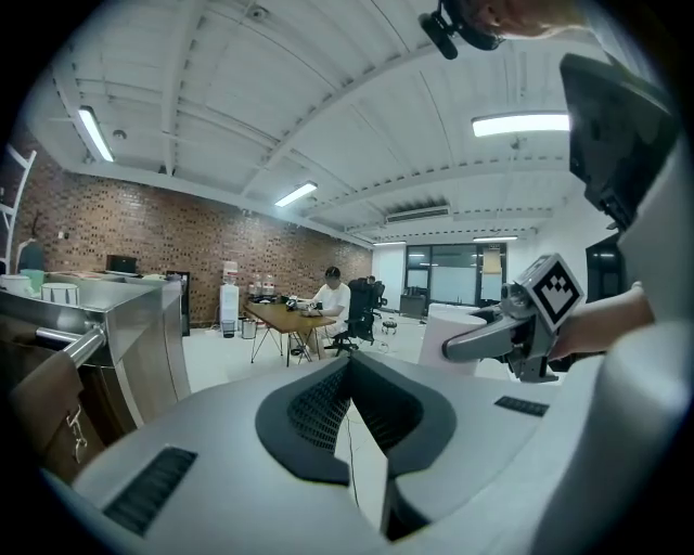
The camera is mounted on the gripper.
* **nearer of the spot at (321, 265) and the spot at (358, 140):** the spot at (358, 140)
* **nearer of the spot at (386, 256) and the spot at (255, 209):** the spot at (255, 209)
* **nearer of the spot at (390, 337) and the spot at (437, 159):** the spot at (437, 159)
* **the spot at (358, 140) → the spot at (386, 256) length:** 404 centimeters
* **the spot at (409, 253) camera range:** 513 centimeters
